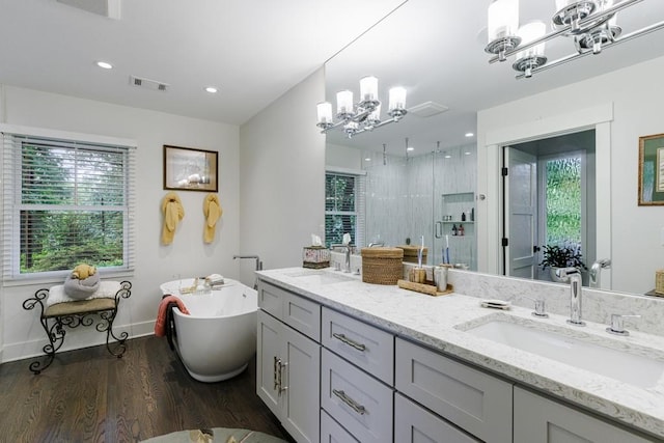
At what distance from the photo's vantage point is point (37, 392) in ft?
7.93

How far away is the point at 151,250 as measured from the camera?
144 inches

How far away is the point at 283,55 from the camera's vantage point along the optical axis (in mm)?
2420

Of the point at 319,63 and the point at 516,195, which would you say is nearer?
the point at 516,195

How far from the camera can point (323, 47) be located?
7.59 ft

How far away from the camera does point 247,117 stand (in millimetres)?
3875

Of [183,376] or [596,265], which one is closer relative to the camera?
[596,265]

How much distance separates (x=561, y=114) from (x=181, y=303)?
2853mm

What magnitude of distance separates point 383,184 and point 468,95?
2.43 feet

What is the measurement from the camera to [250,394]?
2.39m

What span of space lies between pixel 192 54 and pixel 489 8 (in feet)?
6.78

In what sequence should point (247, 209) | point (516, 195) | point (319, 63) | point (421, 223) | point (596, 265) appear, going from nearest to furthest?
point (596, 265) → point (516, 195) → point (421, 223) → point (319, 63) → point (247, 209)

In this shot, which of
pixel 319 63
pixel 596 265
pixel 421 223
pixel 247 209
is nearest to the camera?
pixel 596 265

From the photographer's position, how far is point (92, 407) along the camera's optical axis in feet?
7.29

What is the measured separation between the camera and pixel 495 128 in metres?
1.46

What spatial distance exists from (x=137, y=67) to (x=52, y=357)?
9.11 feet

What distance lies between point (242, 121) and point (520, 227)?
11.7ft

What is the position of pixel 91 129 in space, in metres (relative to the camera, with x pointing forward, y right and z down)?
(3.33, -2.54, -0.98)

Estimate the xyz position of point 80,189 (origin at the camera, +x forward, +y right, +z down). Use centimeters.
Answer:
(332, -265, -34)

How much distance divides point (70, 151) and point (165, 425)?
2897 mm

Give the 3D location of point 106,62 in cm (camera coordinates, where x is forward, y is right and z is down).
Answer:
(253, -181, -127)

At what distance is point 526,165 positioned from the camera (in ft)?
4.50
